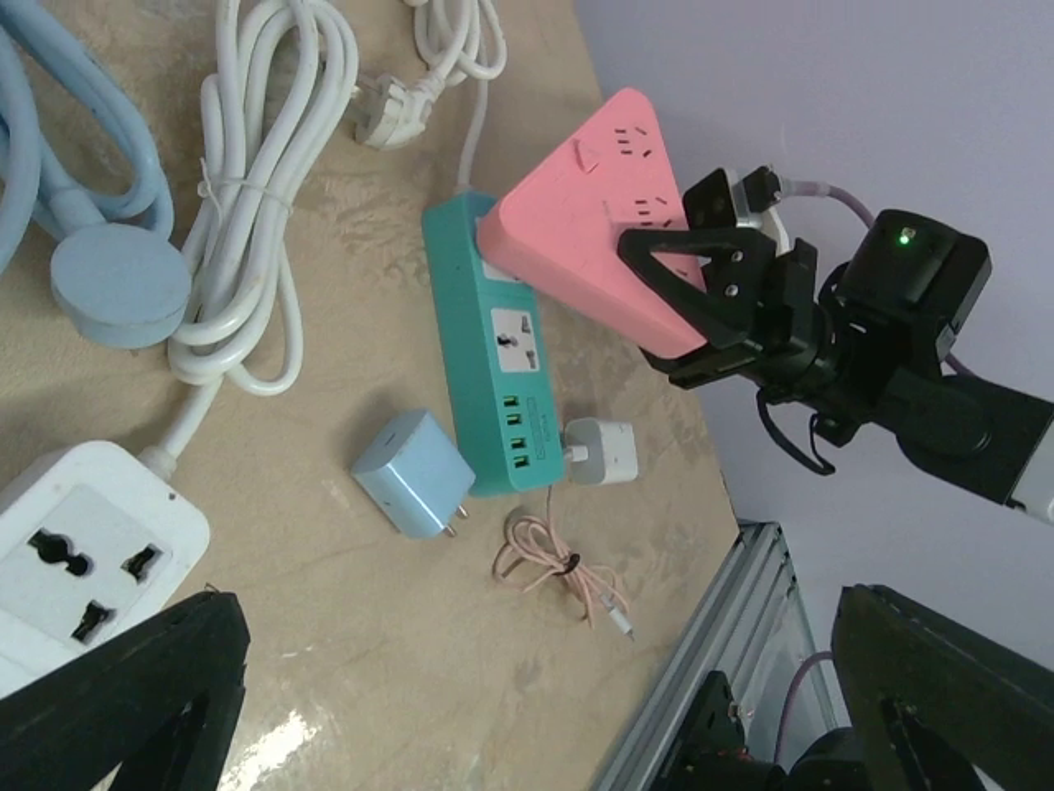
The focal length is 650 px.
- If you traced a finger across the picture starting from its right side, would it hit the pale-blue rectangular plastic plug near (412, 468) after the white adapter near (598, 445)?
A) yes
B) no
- A
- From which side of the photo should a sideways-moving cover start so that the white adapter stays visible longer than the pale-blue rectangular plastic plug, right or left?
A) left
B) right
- A
